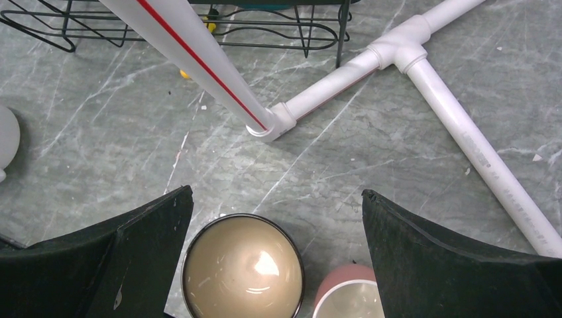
Turned upside down by a half turn, would the image show the white pipe at 539,232 in its right half? no
Trimming one side off the image so that the white pipe at 539,232 stays in, which side goes, the left or right? left
